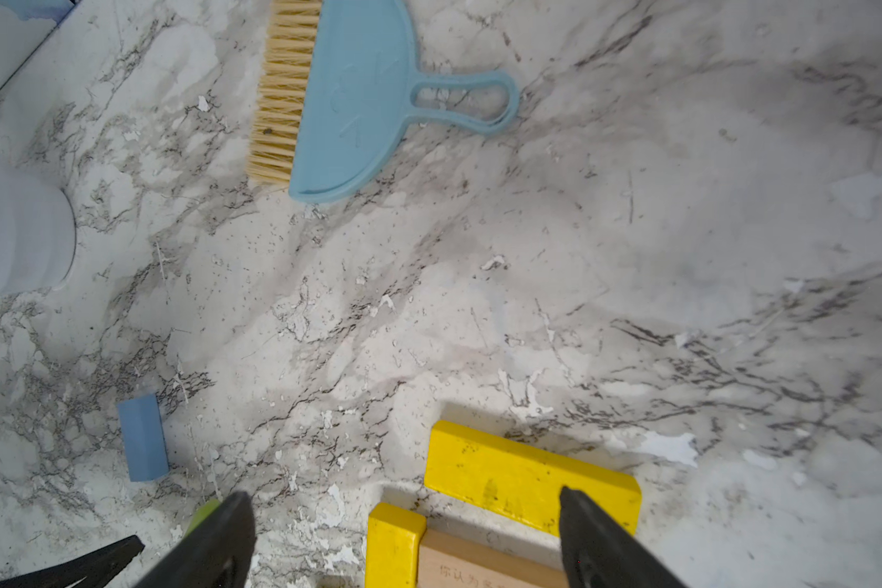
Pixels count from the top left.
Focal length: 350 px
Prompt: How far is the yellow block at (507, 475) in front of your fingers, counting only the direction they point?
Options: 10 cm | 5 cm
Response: 5 cm

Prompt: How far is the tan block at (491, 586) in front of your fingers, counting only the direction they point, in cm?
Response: 4 cm

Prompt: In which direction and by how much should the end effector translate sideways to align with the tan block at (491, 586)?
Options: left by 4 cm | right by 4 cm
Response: right by 4 cm

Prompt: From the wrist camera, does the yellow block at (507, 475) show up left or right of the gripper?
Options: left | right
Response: right

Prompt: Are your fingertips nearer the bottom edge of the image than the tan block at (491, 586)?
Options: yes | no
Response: no

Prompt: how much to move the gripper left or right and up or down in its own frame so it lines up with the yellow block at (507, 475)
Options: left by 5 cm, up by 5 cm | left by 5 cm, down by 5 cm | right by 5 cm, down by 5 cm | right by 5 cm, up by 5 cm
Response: right by 5 cm, down by 5 cm

